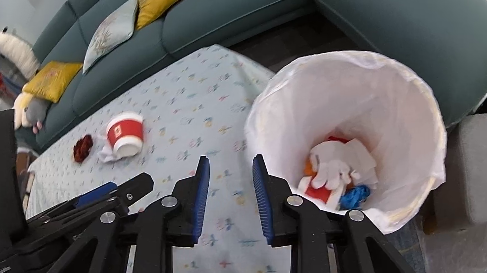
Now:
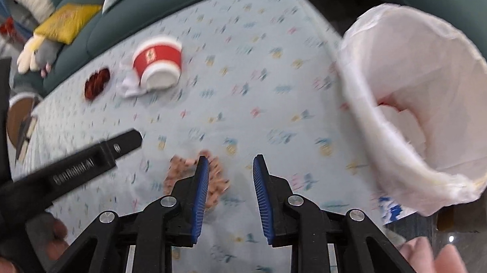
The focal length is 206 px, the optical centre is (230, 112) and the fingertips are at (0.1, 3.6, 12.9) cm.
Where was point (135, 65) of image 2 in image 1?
[108, 137]
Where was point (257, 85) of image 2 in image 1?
[193, 151]
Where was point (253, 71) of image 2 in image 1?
[191, 139]
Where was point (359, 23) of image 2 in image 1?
[269, 86]
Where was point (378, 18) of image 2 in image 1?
[292, 74]
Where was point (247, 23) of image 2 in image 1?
[189, 94]
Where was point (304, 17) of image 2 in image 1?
[234, 82]
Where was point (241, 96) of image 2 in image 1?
[183, 161]
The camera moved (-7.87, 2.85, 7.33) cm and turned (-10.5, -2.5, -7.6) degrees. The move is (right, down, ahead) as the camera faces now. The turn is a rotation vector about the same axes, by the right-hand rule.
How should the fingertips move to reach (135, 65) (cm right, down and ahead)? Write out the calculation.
Match in image 1: (108, 137)
Lens distortion: too large to triangulate
Depth ≈ 30.4 cm
Right of the camera ≈ -15.6 cm
Down from the camera ≈ -7.6 cm
From the fingertips = (right, down, depth) - fingertips = (-15.6, -7.6, 30.4) - (0.1, 3.6, 12.9) = (-15.7, -11.2, 17.5) cm
Between the fingers? no
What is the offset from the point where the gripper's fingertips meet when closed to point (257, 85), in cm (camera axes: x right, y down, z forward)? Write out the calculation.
Match in image 1: (193, 151)
Lens distortion: small
With the camera's turn undone = (193, 151) rotated by (10.5, 2.5, 7.6) degrees = (200, 108)
Disparity in x = 200 - 257 = -57 px
Pixels from centre = 200 - 230 = -30 px
Depth = (focal length * move right - pixels from centre * move ahead) / disparity = (206 * (-7.87) - (-30) * 7.33) / (-57) = (-1621.22 - (-219.9)) / (-57) = -1401.32 / (-57) = 24.6 cm
Right of the camera = (x - centre x) * depth / focal length = (257 - 230) * 24.6 / 206 = 3.2 cm
Down from the camera = (y - centre y) * depth / focal length = (85 - 112) * 24.6 / 206 = -3.2 cm
From the fingertips = (right, down, depth) - fingertips = (3.2, -3.2, 24.6) - (0.1, 3.6, 12.9) = (3.1, -6.8, 11.7) cm
Between the fingers? no
